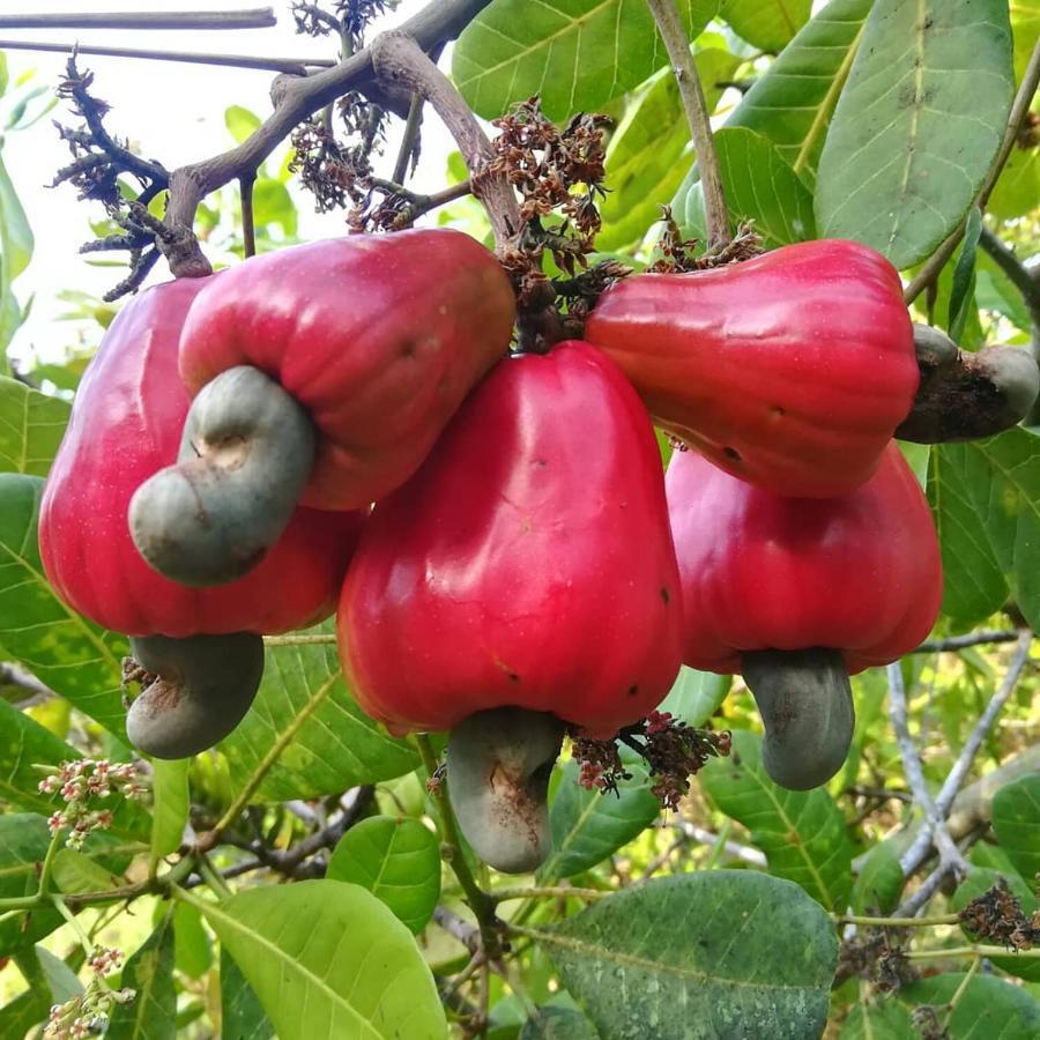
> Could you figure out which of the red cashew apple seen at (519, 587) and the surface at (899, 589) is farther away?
the surface at (899, 589)
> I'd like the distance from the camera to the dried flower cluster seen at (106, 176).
approx. 14.2 inches
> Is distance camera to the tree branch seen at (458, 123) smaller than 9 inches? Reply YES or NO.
NO
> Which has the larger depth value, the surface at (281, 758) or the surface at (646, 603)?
the surface at (281, 758)
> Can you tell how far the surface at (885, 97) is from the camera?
approx. 17.6 inches
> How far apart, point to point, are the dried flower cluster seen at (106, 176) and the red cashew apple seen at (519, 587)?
approx. 5.2 inches
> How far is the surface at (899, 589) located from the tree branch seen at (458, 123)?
approx. 5.4 inches
